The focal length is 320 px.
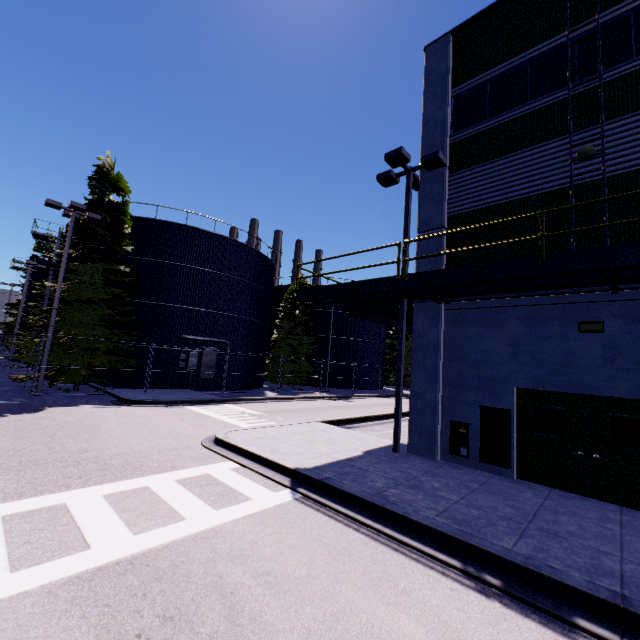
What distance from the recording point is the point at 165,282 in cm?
2320

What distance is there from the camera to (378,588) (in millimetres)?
4238

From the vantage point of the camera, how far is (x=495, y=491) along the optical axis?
747cm

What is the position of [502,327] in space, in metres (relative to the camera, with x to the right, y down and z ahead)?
(5.25, 0.22, 9.21)

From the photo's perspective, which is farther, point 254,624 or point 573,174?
point 573,174

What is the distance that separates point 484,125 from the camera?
10484 mm

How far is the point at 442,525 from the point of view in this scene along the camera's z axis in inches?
218

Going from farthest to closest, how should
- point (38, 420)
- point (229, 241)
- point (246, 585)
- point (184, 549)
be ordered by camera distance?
point (229, 241) > point (38, 420) > point (184, 549) > point (246, 585)

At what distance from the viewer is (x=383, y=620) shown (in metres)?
3.71

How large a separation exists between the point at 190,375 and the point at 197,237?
10394mm

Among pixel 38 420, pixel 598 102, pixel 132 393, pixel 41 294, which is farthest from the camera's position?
pixel 41 294

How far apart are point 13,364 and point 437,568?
4478 centimetres

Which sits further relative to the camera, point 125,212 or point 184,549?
point 125,212

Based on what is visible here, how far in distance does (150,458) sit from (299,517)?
4.87m

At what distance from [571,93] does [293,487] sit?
504 inches

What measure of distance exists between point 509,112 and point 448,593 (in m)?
12.4

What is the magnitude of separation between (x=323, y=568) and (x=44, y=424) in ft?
38.2

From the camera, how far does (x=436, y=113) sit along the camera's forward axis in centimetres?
1153

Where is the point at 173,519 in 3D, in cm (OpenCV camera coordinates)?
(-254, 346, 555)

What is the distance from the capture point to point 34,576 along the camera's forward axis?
3943 millimetres

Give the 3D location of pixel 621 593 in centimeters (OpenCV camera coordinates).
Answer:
(389, 353, 413)

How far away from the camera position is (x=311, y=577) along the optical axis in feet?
14.3

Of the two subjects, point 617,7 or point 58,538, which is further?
point 617,7
